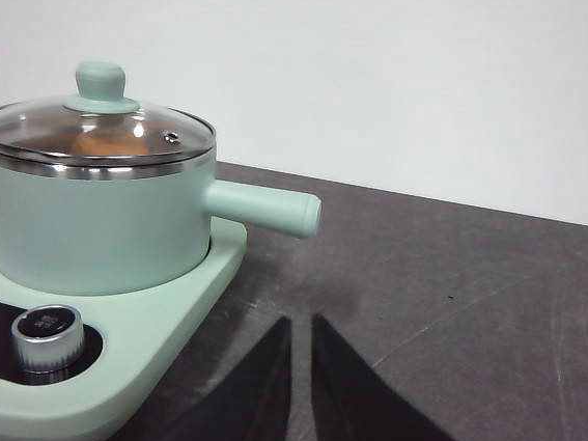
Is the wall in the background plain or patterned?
Plain
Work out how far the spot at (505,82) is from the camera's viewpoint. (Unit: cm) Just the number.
65.4
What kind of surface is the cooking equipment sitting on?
A dark, scuffed flat surface
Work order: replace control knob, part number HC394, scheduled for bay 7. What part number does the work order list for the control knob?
HC394
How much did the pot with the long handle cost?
Can't tell from the photo
